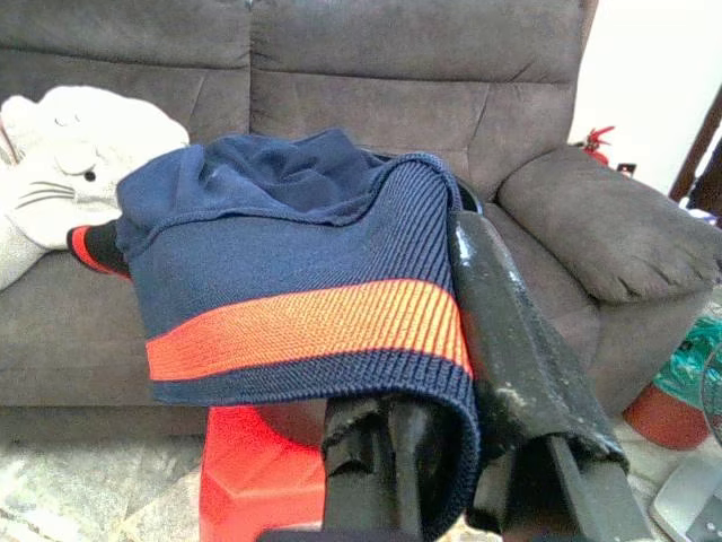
The surface at (43, 22) and the surface at (319, 22) sit about 0.609m from each other.
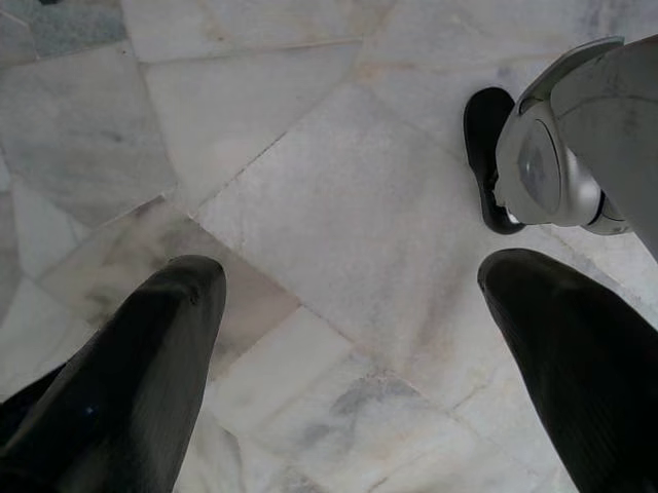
The surface at (160, 100) and the surface at (248, 142) sit about 0.153m from each other.
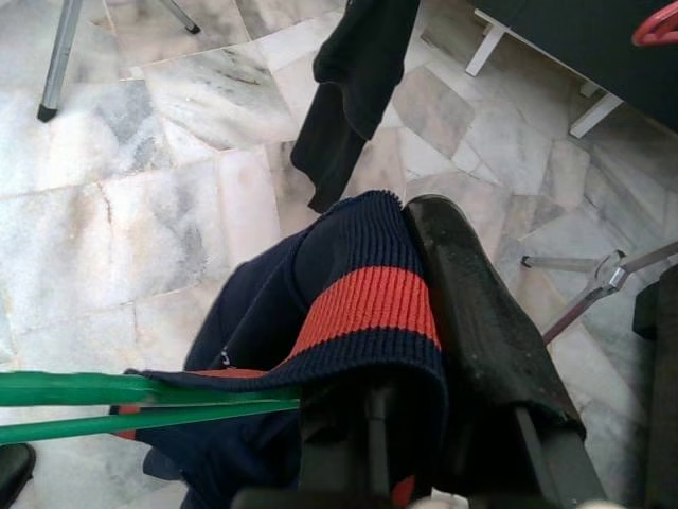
The surface at (61, 125) and the surface at (377, 181) sit about 0.717m from each other.
